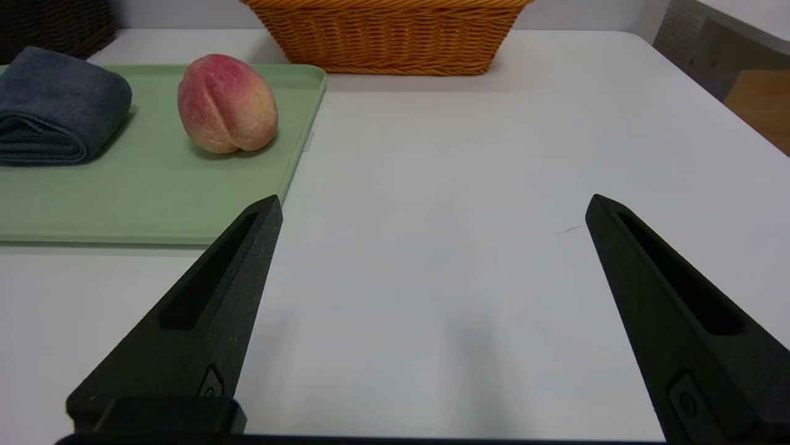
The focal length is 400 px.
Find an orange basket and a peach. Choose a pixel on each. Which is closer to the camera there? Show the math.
Orange basket: at (437, 38), depth ≈ 41.0 cm
Peach: at (226, 97), depth ≈ 28.6 cm
Depths: 28.6 < 41.0
Answer: peach
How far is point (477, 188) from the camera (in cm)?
30.1
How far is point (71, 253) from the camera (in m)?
0.253
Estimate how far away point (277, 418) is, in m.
0.179
